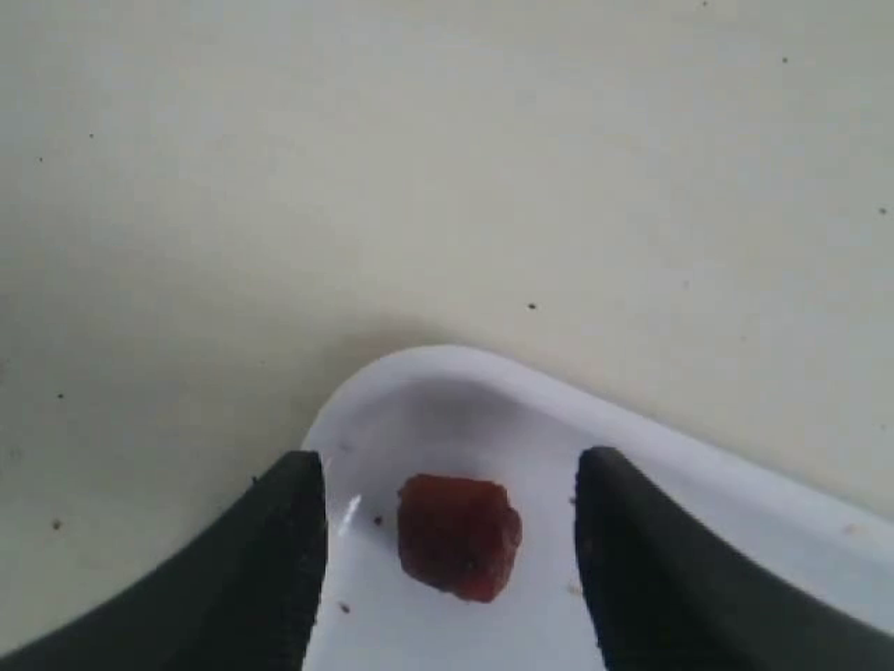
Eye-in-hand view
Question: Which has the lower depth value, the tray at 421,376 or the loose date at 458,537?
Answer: The loose date.

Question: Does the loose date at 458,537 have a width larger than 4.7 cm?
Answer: No.

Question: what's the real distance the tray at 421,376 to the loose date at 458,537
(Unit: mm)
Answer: About 35 mm.

